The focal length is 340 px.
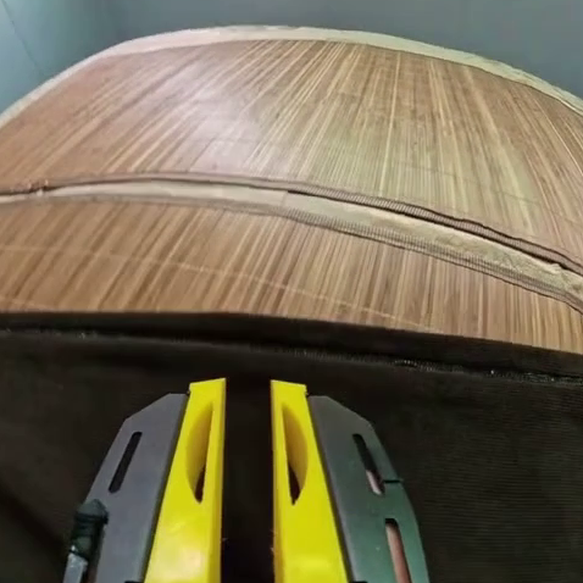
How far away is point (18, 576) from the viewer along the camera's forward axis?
10.9cm

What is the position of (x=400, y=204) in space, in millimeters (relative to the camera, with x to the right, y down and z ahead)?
(98, -81, 307)

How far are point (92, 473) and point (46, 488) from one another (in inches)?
1.38

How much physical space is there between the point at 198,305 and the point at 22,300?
0.563ft

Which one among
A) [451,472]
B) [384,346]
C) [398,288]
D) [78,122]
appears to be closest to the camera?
[451,472]

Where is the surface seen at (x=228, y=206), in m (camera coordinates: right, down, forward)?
(-0.053, -0.077, 0.305)

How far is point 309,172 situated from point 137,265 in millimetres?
185

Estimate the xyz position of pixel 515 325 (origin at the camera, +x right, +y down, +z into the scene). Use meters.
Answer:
(0.167, 0.014, 0.230)

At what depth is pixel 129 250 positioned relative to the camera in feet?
0.901

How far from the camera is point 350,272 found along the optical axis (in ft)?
0.832

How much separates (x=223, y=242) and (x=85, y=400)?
159 mm

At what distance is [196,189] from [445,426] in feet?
0.947

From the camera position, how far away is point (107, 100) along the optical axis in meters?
0.569

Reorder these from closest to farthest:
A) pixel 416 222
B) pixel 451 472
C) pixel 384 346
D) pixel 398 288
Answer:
pixel 451 472, pixel 384 346, pixel 398 288, pixel 416 222

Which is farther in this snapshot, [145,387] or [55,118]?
[55,118]

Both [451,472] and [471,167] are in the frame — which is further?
[471,167]

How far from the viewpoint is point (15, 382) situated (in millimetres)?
191

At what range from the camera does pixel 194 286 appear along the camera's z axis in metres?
0.246

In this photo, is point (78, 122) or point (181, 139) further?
point (78, 122)

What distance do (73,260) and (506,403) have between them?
354 mm

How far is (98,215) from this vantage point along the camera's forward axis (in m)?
0.314

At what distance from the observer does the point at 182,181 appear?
337 mm

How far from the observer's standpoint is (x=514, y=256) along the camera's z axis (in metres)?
0.274
